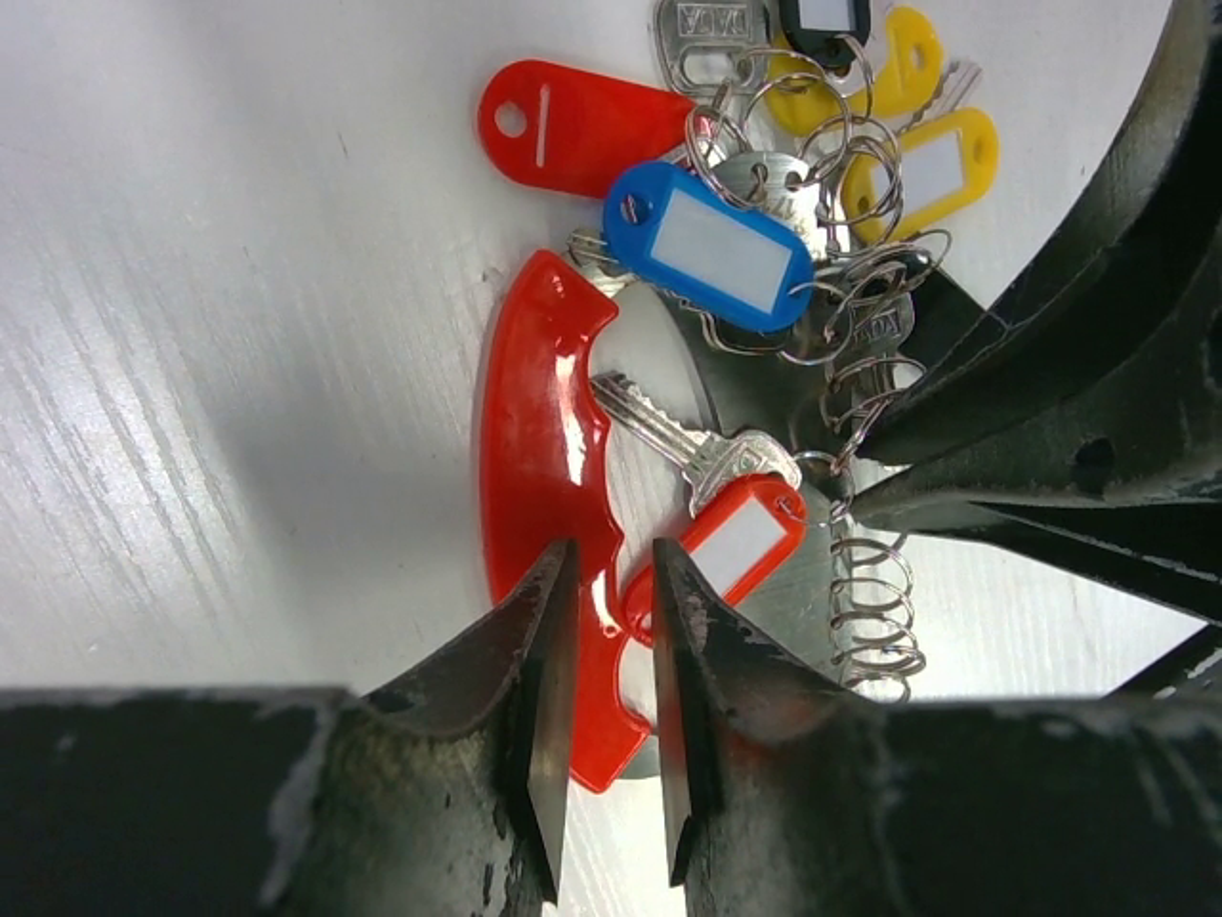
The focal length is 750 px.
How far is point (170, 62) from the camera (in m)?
0.115
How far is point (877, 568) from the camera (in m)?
0.195
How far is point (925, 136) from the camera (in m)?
0.173
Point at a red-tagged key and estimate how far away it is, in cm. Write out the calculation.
Location: (562, 128)
Opposite edges: (480, 109), (664, 154)
Apparent size = √((664 − 480)² + (154 − 109)²) = 189 px
Physical size ≈ 3.6 cm
Distance from the camera = focal length × physical size ÷ apparent size = 750 × 3.6 ÷ 189 = 14.3 cm
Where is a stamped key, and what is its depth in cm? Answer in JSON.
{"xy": [711, 459], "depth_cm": 16.3}
